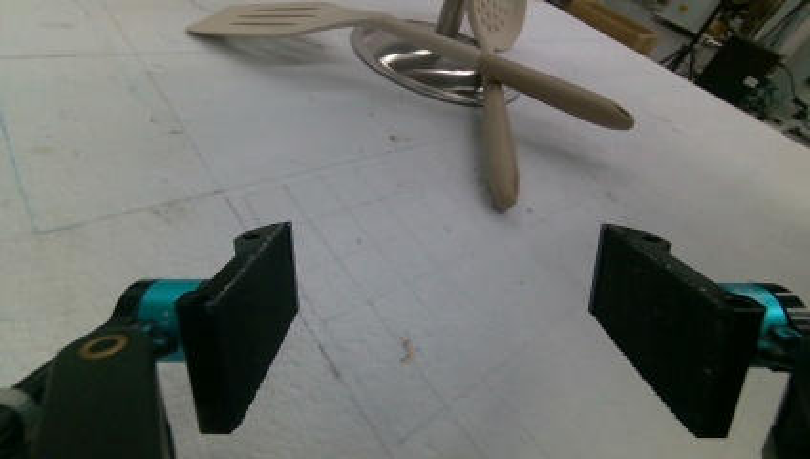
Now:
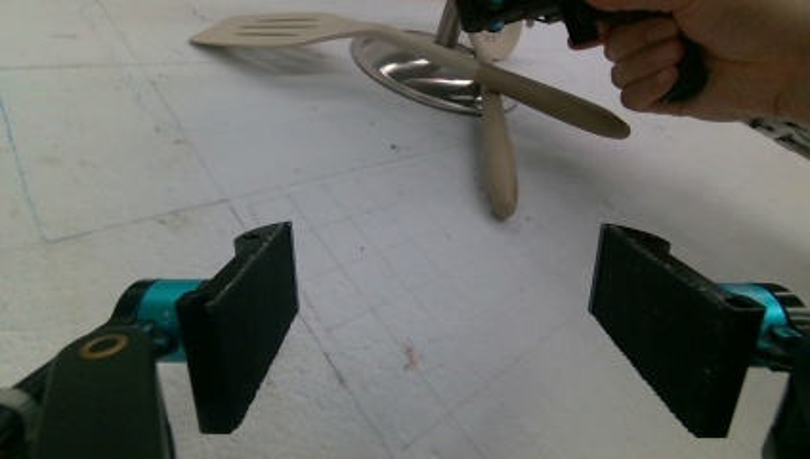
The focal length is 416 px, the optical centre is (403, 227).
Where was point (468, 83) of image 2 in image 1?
[470, 73]
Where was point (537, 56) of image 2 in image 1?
[541, 47]
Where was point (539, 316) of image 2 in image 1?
[539, 309]
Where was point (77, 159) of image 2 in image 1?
[71, 150]
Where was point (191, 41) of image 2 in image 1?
[189, 30]
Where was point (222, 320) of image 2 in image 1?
on the gripper
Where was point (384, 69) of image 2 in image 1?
[385, 60]
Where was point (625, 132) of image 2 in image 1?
[629, 124]
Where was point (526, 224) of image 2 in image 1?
[526, 216]
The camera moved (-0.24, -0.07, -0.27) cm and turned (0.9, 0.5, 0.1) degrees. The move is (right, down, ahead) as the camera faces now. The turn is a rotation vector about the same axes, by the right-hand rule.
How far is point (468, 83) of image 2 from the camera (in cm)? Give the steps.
Match in image 1: (470, 73)
Lens distortion: small
Corrected for the turn = (470, 73) rotated by (-0.9, -0.5, -0.1) degrees = (466, 80)
Parallax in y = 80 - 83 = -3 px, too small to triangulate
Estimated depth ~ 33.4 cm
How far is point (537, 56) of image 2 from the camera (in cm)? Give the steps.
Match in image 1: (541, 47)
Lens distortion: small
Corrected for the turn = (541, 47) rotated by (-0.9, -0.5, -0.1) degrees = (536, 55)
Parallax in x = 536 - 537 = -1 px, too small to triangulate
Estimated depth ~ 47.2 cm
